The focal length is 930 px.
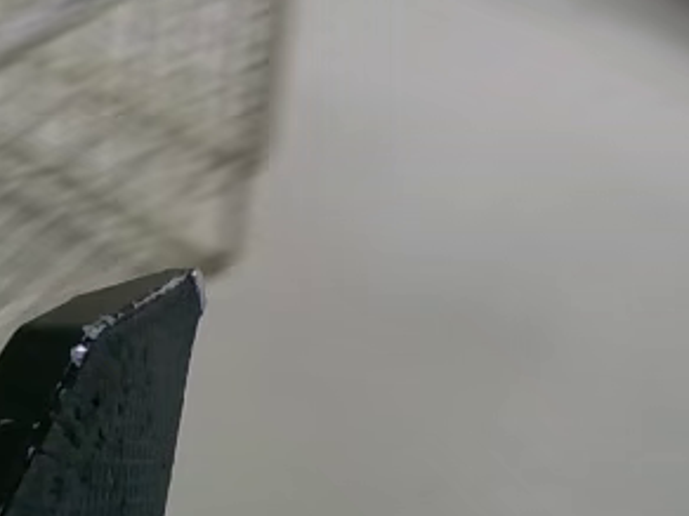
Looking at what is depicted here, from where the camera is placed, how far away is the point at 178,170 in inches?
9.30

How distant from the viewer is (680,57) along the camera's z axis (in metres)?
0.324

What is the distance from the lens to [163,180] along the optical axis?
9.18 inches

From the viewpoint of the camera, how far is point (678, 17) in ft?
1.124

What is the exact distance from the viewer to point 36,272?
0.211m

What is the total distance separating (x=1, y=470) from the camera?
0.208ft

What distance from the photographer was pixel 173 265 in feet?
0.715

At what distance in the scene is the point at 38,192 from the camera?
224 millimetres

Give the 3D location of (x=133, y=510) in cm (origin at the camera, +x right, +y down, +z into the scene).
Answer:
(-1.8, 2.1, 8.1)

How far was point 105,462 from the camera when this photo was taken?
0.245ft

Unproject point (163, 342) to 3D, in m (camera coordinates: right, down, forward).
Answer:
(-0.017, 0.008, 0.092)
